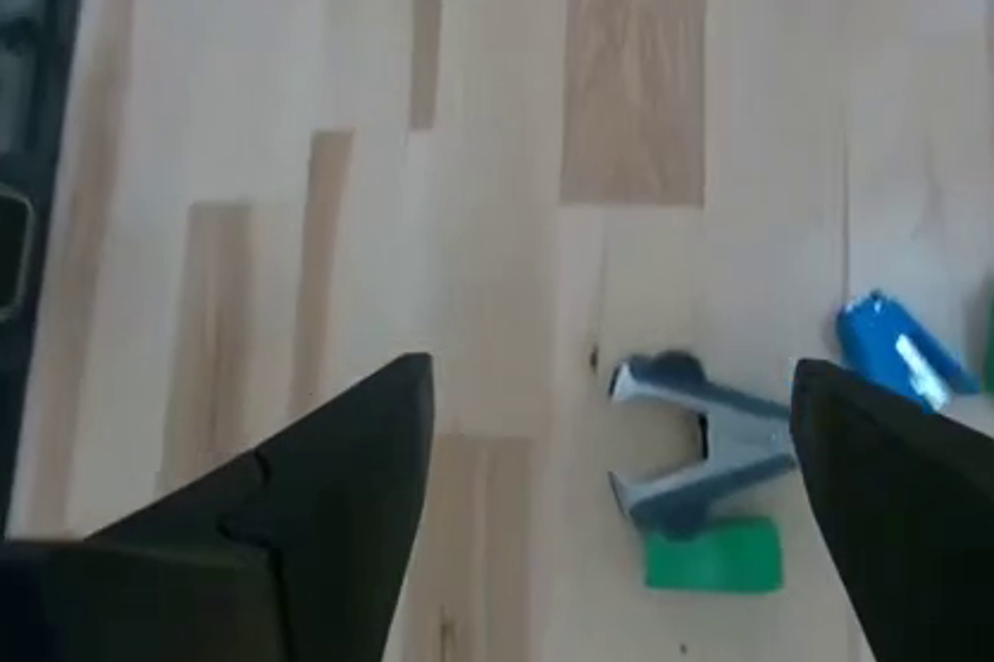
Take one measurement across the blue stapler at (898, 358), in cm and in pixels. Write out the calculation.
Real size ≈ 3.7 cm
Endpoints: (846, 306), (944, 404)
Size in pixels = √((944 − 846)² + (404 − 306)²) = 139 px
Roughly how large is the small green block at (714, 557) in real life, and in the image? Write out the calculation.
Real size ≈ 3.7 cm
Endpoints: (644, 557), (780, 557)
Size in pixels = 780 − 644 = 136 px
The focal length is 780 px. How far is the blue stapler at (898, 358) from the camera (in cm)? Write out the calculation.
Distance = focal length × real size ÷ size in pixels = 780 × 3.7 ÷ 139 = 20.8 cm
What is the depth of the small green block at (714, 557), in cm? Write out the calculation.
Distance = focal length × real size ÷ size in pixels = 780 × 3.7 ÷ 136 = 21.2 cm
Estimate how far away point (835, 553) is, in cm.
9.2
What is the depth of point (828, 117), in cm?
24.4
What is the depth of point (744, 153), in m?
0.246
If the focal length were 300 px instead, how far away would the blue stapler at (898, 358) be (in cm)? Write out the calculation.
Distance = focal length × real size ÷ size in pixels = 300 × 3.7 ÷ 139 = 8.0 cm
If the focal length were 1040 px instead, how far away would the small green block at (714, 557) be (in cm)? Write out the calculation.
Distance = focal length × real size ÷ size in pixels = 1040 × 3.7 ÷ 136 = 28.3 cm
